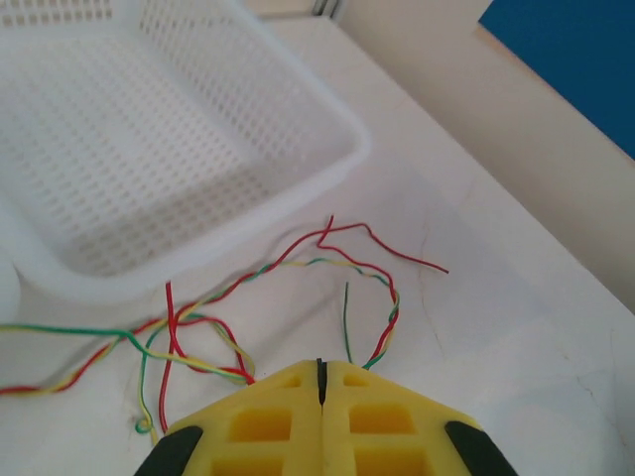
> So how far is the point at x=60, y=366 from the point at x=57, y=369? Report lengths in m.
~0.002 m
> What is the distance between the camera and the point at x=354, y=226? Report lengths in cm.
Roughly 41.0 cm from the viewpoint.
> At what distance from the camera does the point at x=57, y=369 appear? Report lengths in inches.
The camera is 9.5 in from the point at x=57, y=369.
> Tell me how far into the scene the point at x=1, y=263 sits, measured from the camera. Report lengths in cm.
Around 16.6 cm.
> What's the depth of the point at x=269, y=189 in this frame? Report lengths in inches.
About 15.1 in from the camera.
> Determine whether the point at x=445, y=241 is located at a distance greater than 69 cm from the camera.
No
